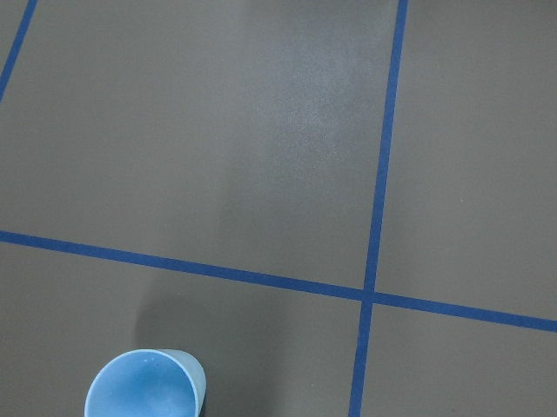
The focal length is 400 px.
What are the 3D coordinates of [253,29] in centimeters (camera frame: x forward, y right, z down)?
(42.9, -2.7, -19.1)

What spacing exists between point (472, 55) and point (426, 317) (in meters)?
0.275

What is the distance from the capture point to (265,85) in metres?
0.414

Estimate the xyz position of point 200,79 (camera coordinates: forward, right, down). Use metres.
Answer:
(0.417, -0.081, -0.133)

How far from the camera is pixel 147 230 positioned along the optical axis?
38.1 centimetres

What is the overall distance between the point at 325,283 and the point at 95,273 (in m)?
0.213

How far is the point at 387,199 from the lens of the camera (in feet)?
1.268

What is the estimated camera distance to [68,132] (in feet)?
1.327

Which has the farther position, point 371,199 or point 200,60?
point 200,60

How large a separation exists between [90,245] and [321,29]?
0.322 m

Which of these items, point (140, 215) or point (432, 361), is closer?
point (432, 361)

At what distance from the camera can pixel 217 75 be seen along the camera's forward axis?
0.418 meters

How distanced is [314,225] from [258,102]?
0.455ft

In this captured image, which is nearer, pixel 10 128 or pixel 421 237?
pixel 421 237

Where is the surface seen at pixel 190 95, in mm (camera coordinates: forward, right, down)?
(412, -91, -114)

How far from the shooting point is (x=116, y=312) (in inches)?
14.37

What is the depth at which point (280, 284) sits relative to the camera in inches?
14.56

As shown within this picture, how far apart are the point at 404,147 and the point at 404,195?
0.049 metres

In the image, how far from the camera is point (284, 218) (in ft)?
1.257

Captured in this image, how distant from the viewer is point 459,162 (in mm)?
394
